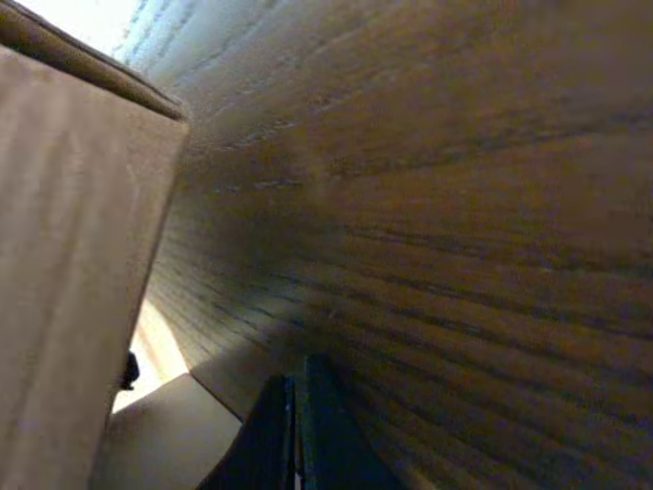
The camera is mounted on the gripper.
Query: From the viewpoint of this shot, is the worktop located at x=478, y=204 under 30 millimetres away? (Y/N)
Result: N
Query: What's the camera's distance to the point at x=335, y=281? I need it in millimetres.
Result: I'd estimate 75 millimetres.
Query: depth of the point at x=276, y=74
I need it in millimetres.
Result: Close to 65 millimetres.
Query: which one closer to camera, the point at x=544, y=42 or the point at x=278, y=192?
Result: I'd say the point at x=544, y=42.
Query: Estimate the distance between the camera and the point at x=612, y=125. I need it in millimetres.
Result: About 34 millimetres.
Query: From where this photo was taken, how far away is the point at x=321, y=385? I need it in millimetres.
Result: Estimated at 83 millimetres.
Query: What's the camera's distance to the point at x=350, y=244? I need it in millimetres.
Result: Approximately 67 millimetres.
